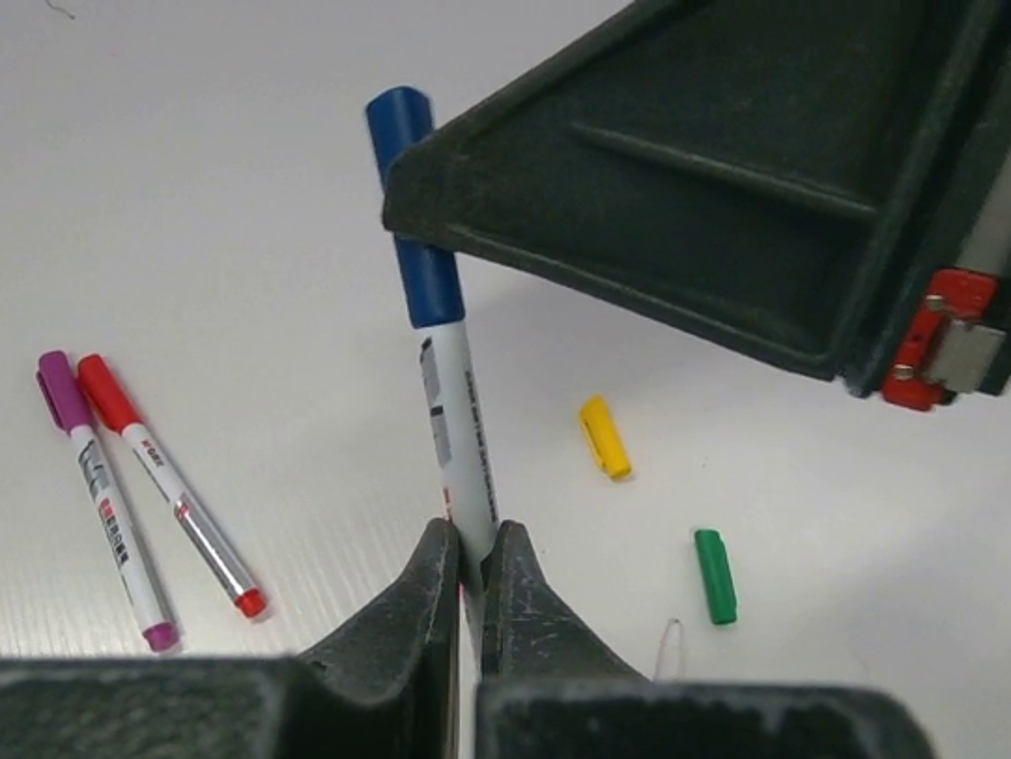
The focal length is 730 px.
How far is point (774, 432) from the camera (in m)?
0.372
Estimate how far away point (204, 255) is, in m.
0.370
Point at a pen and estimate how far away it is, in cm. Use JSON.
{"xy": [96, 378], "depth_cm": 31.7}
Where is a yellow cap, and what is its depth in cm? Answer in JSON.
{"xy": [598, 425], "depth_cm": 34.7}
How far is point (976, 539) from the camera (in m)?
0.360
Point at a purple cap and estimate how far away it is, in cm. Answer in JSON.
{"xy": [55, 374], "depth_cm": 31.4}
